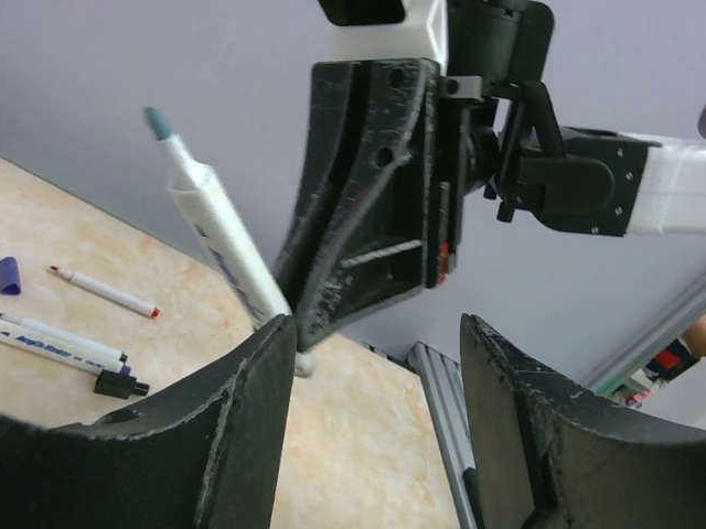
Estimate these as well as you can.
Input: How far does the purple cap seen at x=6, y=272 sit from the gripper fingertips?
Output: approximately 330 mm
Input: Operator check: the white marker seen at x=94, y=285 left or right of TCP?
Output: left
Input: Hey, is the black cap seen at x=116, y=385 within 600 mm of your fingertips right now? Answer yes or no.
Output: yes
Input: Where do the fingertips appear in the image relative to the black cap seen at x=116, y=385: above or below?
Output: above
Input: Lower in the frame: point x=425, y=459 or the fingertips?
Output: point x=425, y=459
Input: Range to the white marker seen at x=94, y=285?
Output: approximately 387 mm
